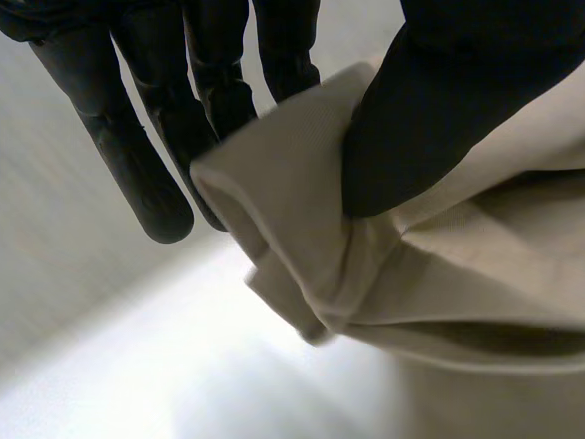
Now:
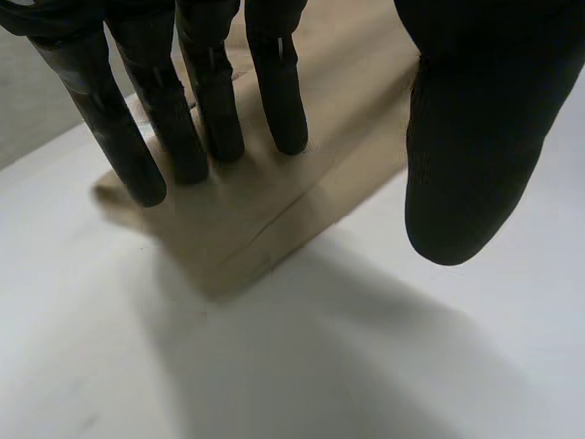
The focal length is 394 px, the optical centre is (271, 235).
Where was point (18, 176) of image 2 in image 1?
[122, 337]
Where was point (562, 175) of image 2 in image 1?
out of view
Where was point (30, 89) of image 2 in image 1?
[137, 242]
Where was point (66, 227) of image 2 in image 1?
[191, 431]
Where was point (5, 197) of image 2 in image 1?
[111, 366]
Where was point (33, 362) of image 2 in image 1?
out of view
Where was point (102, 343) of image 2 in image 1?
out of view
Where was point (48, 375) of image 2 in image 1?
out of view
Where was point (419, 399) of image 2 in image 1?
out of view
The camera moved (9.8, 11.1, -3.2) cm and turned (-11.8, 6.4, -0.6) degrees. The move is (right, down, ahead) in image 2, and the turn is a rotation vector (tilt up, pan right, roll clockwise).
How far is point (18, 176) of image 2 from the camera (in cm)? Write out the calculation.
Same point in image 1: (122, 337)
Lens distortion: small
With the camera's turn undone = (122, 337) rotated by (11.8, -6.4, 0.6) degrees = (74, 255)
Parallax in y = 255 - 176 = 79 px
Pixels from centre = 255 - 235 = 20 px
Depth = (focal length * move down - pixels from centre * move ahead) / parallax = (394 * 11.1 - 20 * (-3.2)) / 79 = (4373.4 - (-64)) / 79 = 4437.4 / 79 = 56.2 cm
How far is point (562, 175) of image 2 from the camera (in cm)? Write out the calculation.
Same point in image 1: out of view, so can't triangulate
Estimated depth ≈ 29.5 cm
